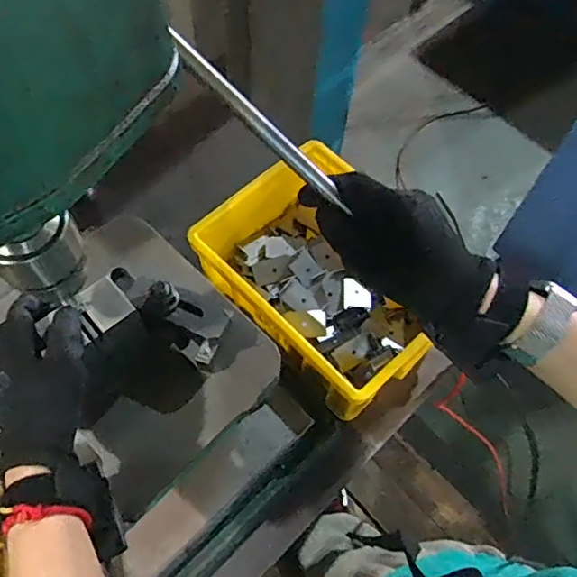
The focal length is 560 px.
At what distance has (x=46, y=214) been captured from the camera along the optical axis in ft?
0.675

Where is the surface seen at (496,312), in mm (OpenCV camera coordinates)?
(129, 15, 349)

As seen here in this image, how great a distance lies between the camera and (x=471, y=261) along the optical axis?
14.16 inches

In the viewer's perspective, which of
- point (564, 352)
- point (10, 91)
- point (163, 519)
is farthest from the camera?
point (163, 519)

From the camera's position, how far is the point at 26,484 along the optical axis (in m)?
0.351

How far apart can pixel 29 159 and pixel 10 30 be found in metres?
0.042

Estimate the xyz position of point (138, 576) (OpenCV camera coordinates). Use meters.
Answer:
(-0.167, 0.320, 0.624)

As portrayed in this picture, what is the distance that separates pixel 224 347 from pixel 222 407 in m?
0.055

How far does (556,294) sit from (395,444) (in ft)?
3.535

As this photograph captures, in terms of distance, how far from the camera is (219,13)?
1.324 meters

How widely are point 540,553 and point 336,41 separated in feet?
4.407

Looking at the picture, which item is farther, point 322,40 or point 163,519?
point 322,40

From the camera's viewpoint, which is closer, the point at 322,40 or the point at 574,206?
the point at 322,40

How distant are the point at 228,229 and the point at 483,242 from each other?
1297 millimetres

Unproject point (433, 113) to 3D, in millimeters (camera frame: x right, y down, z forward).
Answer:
(523, -634, 2028)

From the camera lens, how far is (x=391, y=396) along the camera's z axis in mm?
801

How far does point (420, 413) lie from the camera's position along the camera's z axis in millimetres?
1501

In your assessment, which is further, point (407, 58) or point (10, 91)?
point (407, 58)

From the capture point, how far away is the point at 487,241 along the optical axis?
1893 mm

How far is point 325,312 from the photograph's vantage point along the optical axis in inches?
31.12

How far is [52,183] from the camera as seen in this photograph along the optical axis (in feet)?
0.648

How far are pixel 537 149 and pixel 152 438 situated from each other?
169.9 cm

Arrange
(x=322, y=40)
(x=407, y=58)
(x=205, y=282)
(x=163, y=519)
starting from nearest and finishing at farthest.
(x=205, y=282), (x=163, y=519), (x=322, y=40), (x=407, y=58)
